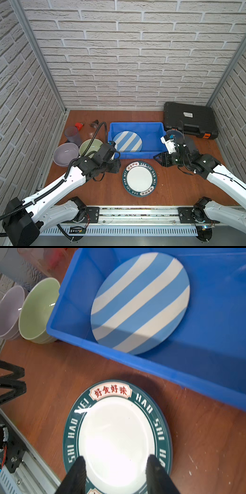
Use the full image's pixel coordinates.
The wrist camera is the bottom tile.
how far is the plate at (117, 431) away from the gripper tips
About 7.9 inches from the plate at (117, 431).
